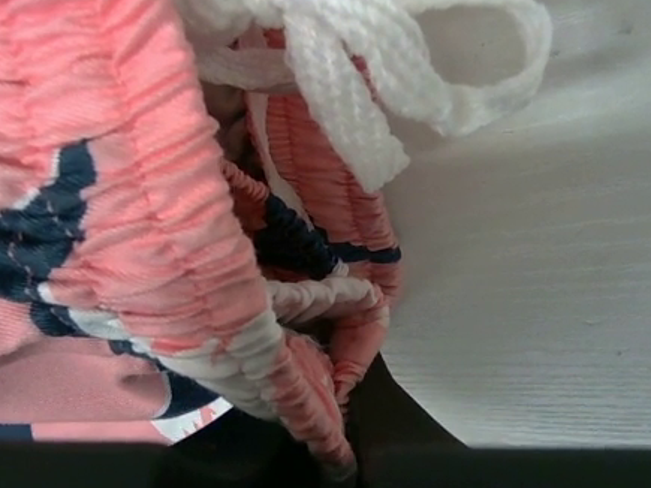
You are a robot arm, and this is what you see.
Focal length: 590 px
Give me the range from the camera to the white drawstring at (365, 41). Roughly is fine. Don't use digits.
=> Eight centimetres
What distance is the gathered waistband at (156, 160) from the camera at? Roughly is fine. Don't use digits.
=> Seven centimetres
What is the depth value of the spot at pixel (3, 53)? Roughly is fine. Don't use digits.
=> Seven centimetres
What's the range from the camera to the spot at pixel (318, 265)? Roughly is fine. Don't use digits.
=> Eleven centimetres
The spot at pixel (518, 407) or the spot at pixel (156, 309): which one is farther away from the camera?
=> The spot at pixel (518, 407)
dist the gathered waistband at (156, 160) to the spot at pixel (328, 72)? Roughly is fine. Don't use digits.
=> Three centimetres
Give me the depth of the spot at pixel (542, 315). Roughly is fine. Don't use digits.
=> Thirteen centimetres
